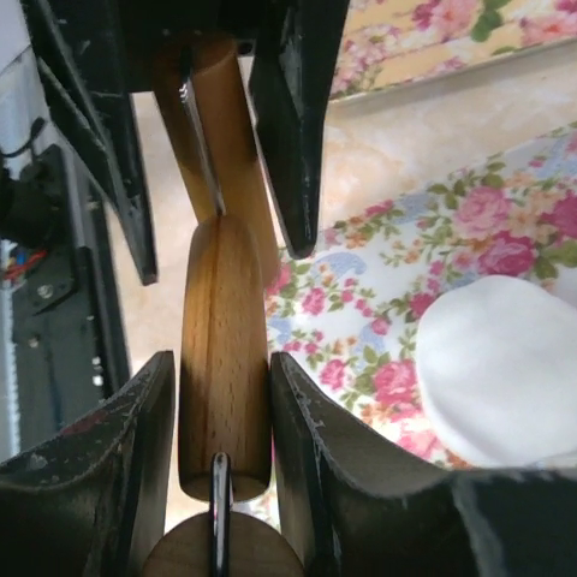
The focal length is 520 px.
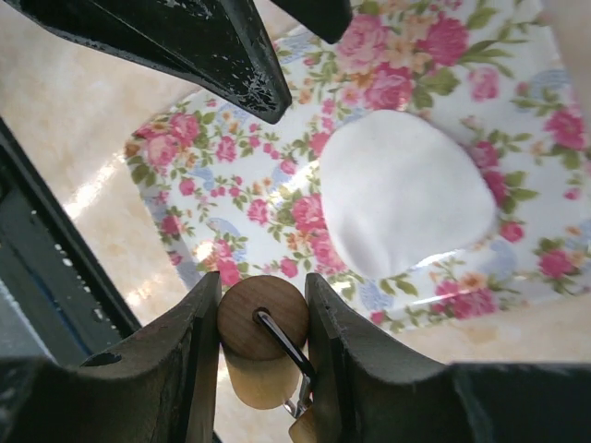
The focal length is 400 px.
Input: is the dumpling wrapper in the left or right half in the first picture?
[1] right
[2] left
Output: 1
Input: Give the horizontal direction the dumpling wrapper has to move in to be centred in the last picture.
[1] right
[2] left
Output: 2
